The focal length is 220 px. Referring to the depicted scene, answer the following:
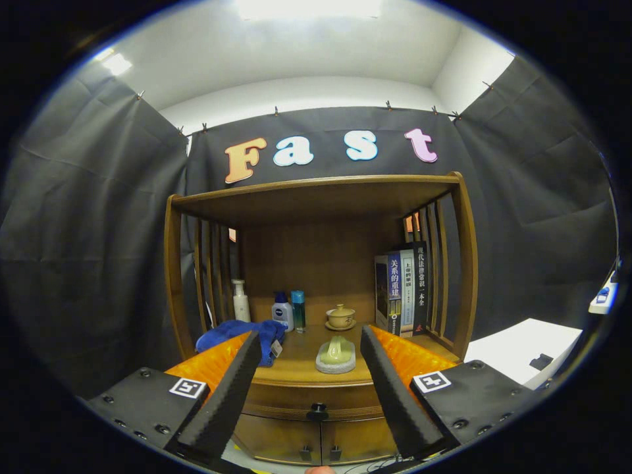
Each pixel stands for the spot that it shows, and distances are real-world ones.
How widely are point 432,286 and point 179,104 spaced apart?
120.65 inches

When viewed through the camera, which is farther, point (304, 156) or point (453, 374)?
point (304, 156)

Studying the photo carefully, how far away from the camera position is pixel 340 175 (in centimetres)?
131.2

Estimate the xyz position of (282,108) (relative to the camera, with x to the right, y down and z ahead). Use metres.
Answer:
(-0.274, -1.280, 1.544)

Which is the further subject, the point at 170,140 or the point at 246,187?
the point at 170,140

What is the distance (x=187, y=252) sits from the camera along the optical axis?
3.623ft

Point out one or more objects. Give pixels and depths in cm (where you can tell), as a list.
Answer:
- dark knob (317, 412)
- lidded cup (340, 316): 56.5 cm
- table (303, 368): 35.3 cm
- blue cloth (234, 332)
- pale green dish (336, 354): 34.4 cm

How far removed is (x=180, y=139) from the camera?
50.06 inches

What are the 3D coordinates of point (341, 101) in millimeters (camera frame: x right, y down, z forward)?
(235, -1373, 1537)

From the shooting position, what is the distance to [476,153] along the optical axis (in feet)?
3.997

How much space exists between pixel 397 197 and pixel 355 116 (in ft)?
4.550

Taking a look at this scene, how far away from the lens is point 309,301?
0.669 meters

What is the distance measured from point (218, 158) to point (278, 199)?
4.450 ft

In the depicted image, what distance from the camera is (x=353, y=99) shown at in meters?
1.541

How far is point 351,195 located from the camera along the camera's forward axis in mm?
418

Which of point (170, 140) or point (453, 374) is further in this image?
point (170, 140)

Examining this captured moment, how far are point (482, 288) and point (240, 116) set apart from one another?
2.433 meters

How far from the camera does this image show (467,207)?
313mm
